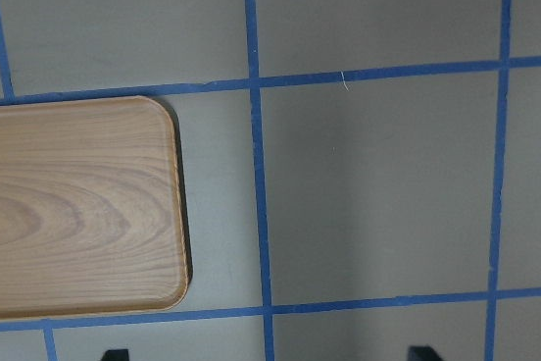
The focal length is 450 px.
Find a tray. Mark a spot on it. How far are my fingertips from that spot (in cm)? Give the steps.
Where the fingertips would meet: at (265, 358), depth ~ 16.0 cm
Tray: at (49, 204), depth ~ 46.9 cm
Ahead = object depth - fingertip depth = 46.9 - 16.0 = 30.9 cm
Right of the fingertips ~ -20.0 cm
Down from the fingertips ~ -4.7 cm
Total distance = sqrt(ahead**2 + right**2 + down**2) = sqrt(30.9**2 + (-20.0)**2 + (-4.7)**2) = 37.1 cm
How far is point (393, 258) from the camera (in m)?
0.479
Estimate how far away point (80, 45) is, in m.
0.438
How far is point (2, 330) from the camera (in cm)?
50.0
